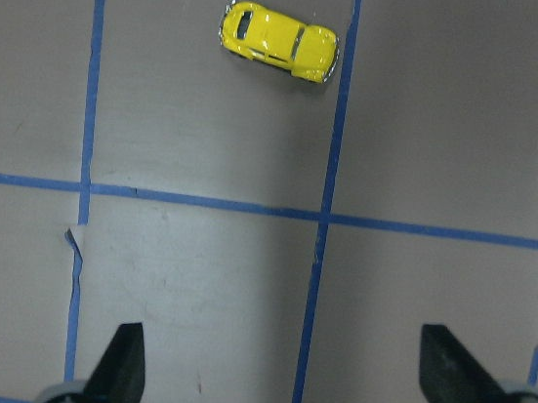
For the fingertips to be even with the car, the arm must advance 26.0 cm.
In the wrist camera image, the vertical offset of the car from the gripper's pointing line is 15.2 cm up.
